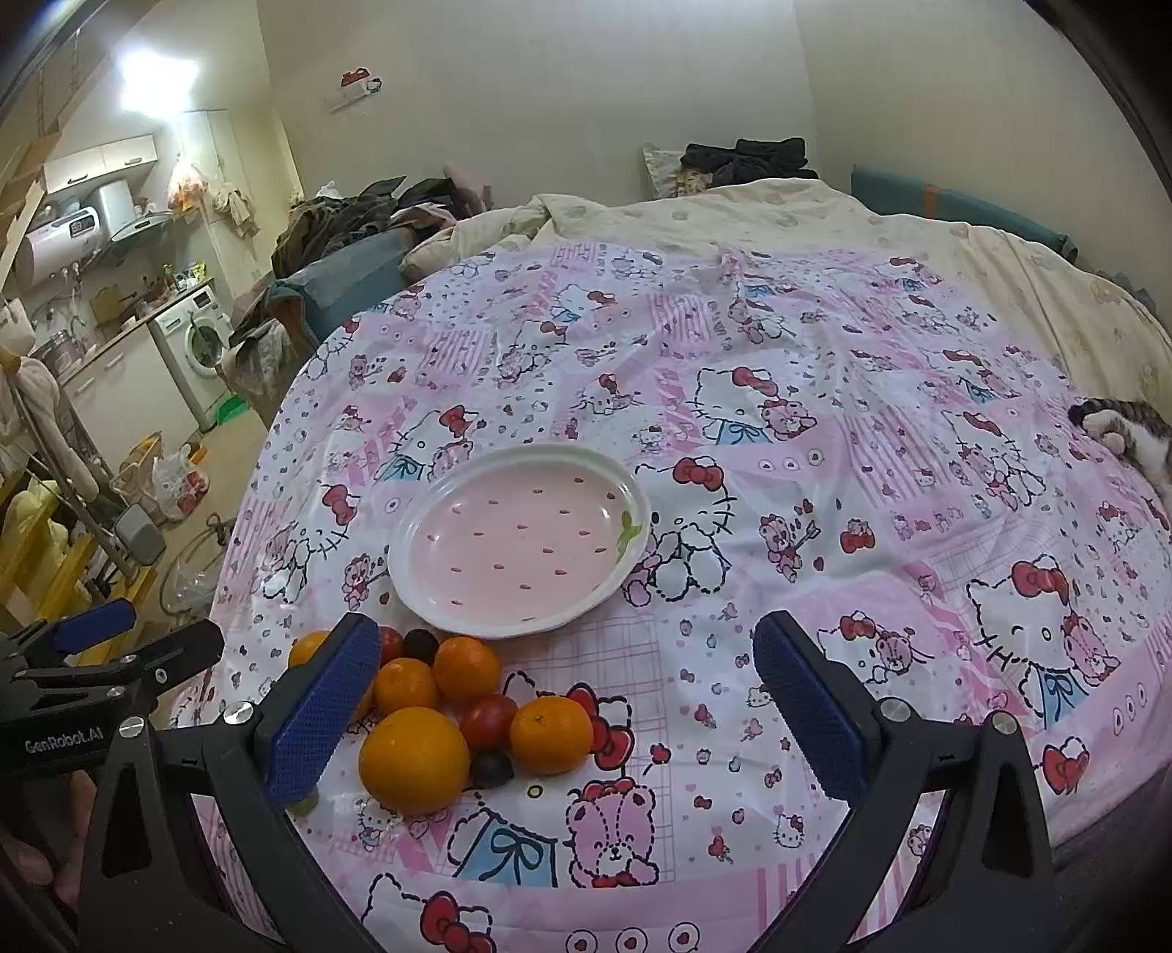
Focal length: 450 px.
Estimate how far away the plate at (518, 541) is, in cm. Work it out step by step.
Actual size ≈ 19.1 cm
Opposite edges: (389, 563), (648, 518)
Size in pixels = √((648 - 389)² + (563 - 518)²) = 263 px
Depth = focal length × actual size / size in pixels = 450 × 19.1 / 263 = 32.7 cm
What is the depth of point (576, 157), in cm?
129.3
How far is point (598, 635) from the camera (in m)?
0.27
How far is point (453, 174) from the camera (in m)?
1.20
